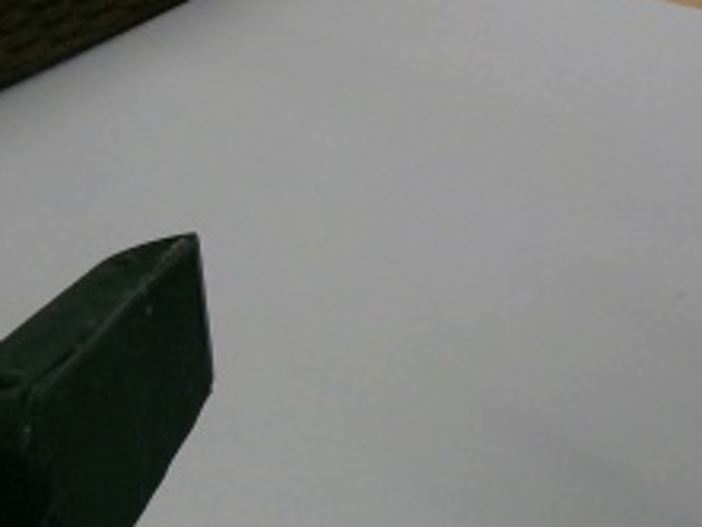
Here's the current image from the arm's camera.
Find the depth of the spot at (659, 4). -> 40.1 cm.
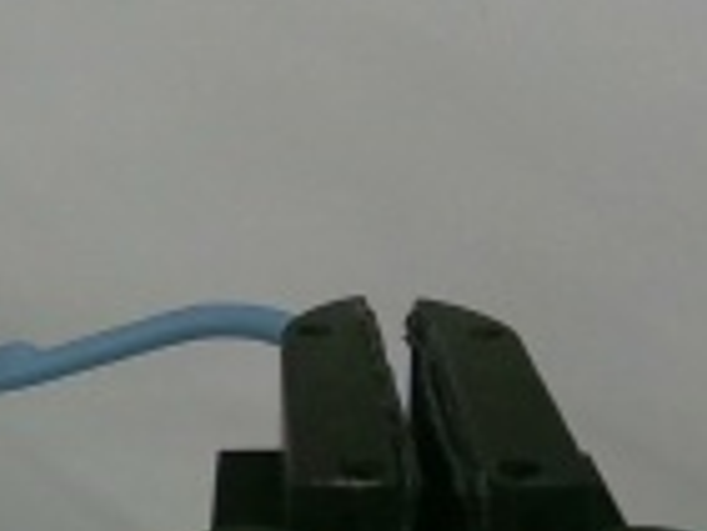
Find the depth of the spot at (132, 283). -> 20.7 cm.
